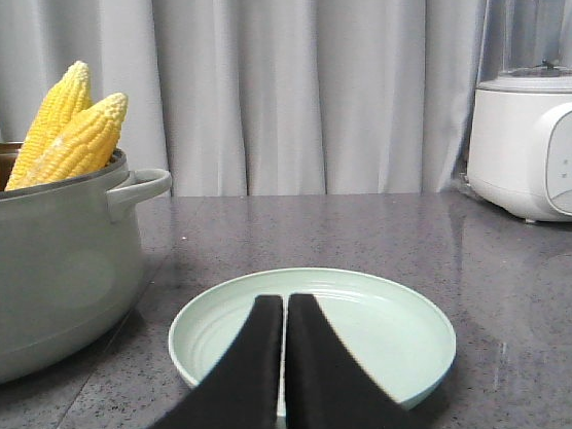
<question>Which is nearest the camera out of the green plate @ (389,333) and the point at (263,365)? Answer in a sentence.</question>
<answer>The point at (263,365) is closer.</answer>
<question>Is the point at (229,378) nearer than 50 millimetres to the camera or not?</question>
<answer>no</answer>
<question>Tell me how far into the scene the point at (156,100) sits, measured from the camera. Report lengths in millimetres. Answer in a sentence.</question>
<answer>Its depth is about 785 millimetres.</answer>
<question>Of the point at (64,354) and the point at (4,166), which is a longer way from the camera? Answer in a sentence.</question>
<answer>The point at (4,166) is more distant.</answer>
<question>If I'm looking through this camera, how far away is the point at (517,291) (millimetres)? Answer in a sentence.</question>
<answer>The point at (517,291) sits about 476 millimetres away.</answer>
